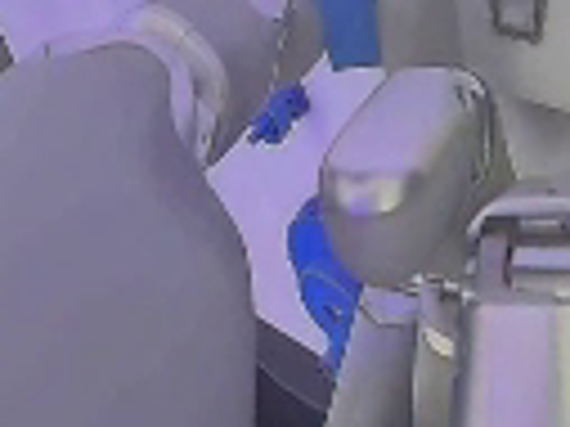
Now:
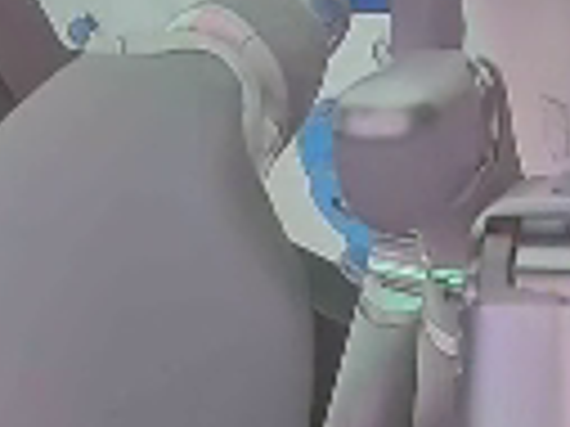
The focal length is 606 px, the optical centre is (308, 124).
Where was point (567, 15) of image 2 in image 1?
out of view
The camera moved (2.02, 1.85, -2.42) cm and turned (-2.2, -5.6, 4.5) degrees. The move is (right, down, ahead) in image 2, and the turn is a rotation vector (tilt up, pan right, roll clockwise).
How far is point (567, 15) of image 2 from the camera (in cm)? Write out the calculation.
Same point in image 1: out of view, so can't triangulate
Depth ~ 14.1 cm
